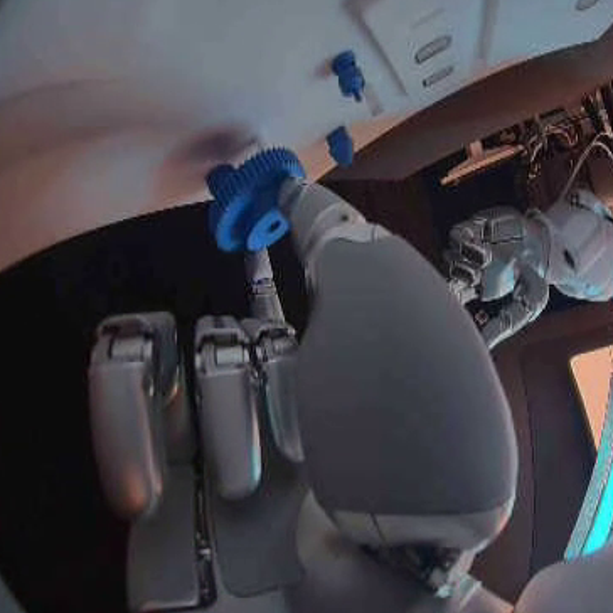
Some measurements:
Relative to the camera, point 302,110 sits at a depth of 12.7 cm.
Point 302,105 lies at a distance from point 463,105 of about 22.6 cm.
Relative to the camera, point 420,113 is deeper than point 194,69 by 12.7 cm.
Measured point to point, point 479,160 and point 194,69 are 158.5 cm apart.
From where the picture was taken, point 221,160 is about 14.2 cm away.
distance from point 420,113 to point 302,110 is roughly 15.6 cm
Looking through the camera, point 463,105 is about 19.1 cm away.
